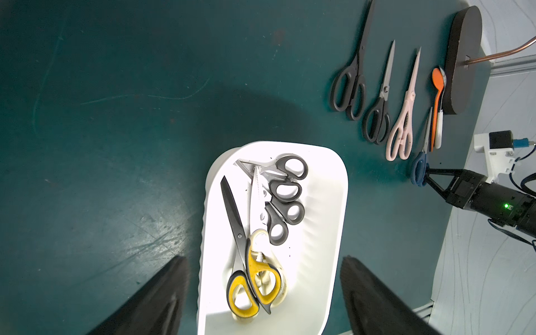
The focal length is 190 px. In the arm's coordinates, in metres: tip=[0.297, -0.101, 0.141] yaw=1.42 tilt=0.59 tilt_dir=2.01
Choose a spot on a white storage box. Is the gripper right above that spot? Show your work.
White storage box: pixel (319, 232)
Going straight down, the gripper lands at: (208, 194)
Gap right in the image ≈ 0.130 m
Gap up in the image ≈ -0.057 m
Image right, in the arm's axes = (cos(yaw), sin(yaw)) = (cos(1.42), sin(1.42)) = (0.150, 0.989)
Image up, in the arm's axes = (-sin(yaw), cos(yaw)) = (-0.989, 0.150)
Move = gap right × image right + gap up × image up = 0.130 × (0.150, 0.989) + (-0.057) × (-0.989, 0.150) = (0.076, 0.120) m
New position = tip + move = (0.297, -0.101) + (0.076, 0.120) = (0.373, 0.019) m
Length of the move = √(0.076² + 0.120²) = 0.142 m
Lined up (within 0.02 m)? 0.142 ≥ 0.02, so no
